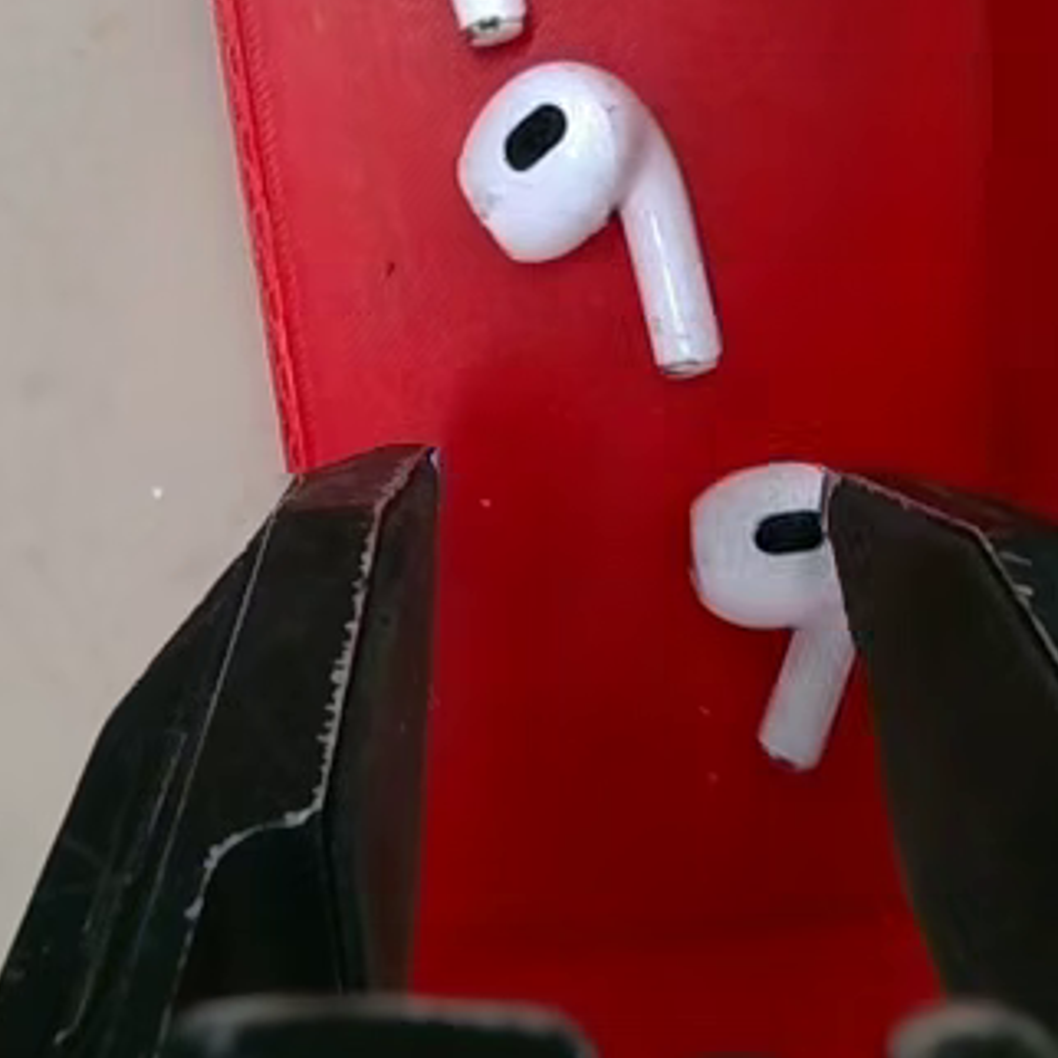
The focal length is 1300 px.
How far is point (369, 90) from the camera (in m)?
0.127
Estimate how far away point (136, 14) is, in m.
0.128
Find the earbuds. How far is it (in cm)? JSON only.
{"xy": [773, 586], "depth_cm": 12.7}
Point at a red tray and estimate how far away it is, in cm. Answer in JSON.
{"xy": [954, 126], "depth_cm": 13.1}
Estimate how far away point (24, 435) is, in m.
0.135
